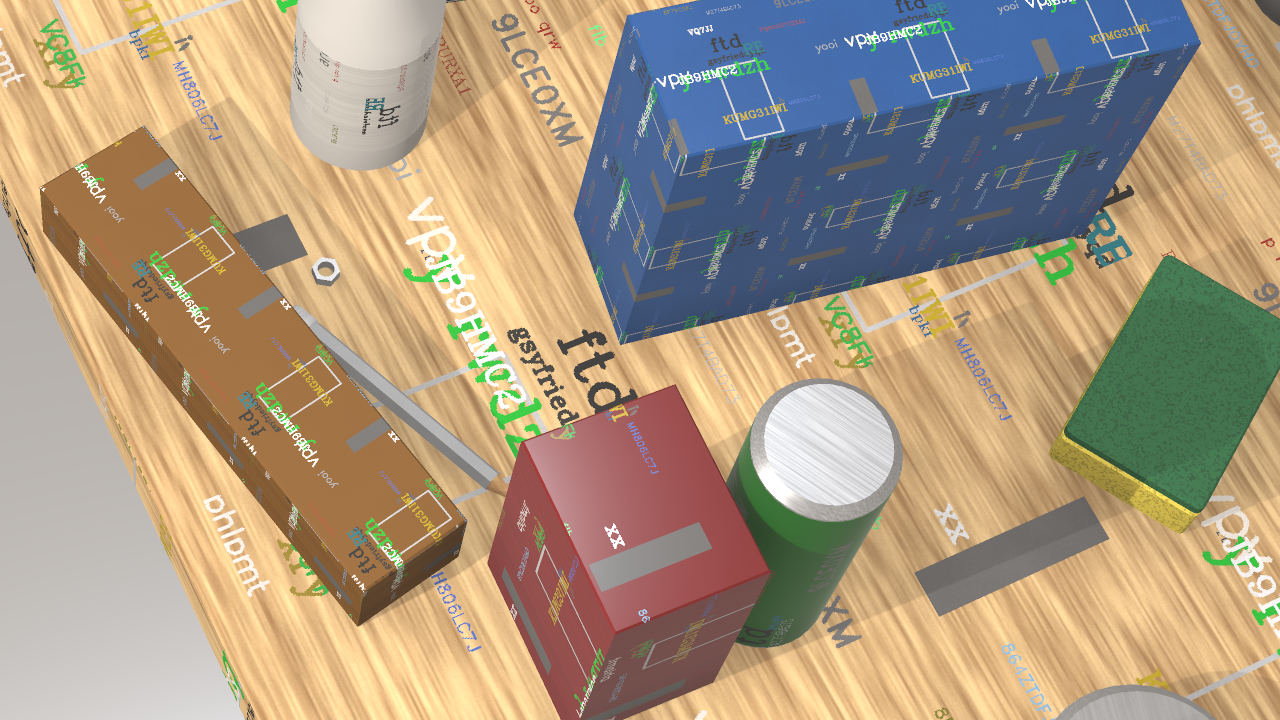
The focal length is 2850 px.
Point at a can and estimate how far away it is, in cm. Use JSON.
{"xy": [811, 496], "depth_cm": 95.4}
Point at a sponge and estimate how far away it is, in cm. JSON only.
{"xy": [1172, 395], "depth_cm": 111.4}
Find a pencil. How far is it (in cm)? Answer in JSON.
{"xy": [407, 409], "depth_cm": 108.3}
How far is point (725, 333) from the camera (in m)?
1.127
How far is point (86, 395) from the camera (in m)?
1.777
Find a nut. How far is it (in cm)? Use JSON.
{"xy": [326, 264], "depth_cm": 111.1}
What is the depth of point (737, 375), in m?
1.120
